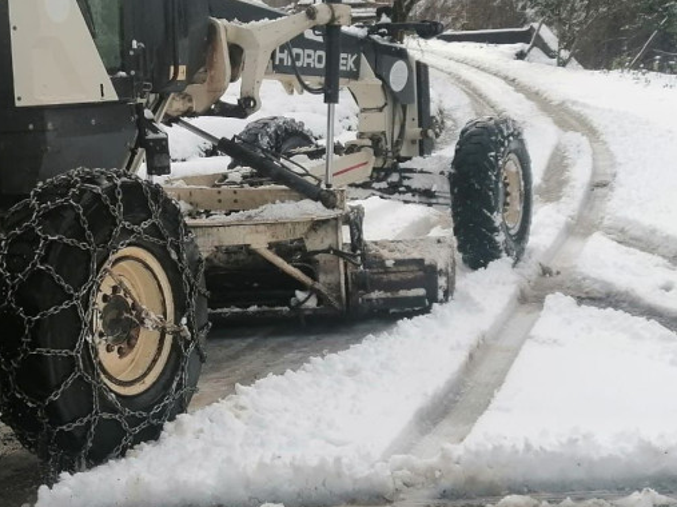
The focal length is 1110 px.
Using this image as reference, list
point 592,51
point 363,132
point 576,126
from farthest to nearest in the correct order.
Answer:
point 592,51 → point 576,126 → point 363,132

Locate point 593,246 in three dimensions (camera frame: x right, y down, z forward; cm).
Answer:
(204, -5, 896)

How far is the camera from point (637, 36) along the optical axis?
31.7 metres

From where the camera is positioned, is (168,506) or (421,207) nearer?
(168,506)

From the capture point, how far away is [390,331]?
251 inches

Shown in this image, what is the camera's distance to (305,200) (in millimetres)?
7013

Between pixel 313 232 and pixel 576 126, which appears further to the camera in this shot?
pixel 576 126

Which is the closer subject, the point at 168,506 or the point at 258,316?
the point at 168,506

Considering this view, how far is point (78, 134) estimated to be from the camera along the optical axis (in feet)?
16.4

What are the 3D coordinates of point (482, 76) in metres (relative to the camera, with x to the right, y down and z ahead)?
(2.96, -3.63, 23.09)

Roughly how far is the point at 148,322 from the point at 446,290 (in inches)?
106

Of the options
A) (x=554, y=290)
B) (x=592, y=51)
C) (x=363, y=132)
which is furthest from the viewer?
(x=592, y=51)

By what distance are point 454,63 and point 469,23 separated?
1343 centimetres

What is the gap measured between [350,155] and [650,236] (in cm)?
264

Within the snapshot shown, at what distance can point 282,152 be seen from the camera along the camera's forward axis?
9504 mm

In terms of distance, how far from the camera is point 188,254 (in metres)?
4.84

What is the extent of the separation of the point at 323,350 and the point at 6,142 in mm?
2219

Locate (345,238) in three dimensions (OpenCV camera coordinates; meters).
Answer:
(0.04, -0.10, 7.20)

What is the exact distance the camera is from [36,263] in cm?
411

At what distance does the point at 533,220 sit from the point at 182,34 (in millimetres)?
5039

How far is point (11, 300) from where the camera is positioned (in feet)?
13.5

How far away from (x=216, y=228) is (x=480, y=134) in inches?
106

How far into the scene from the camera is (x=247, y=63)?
6.78 m
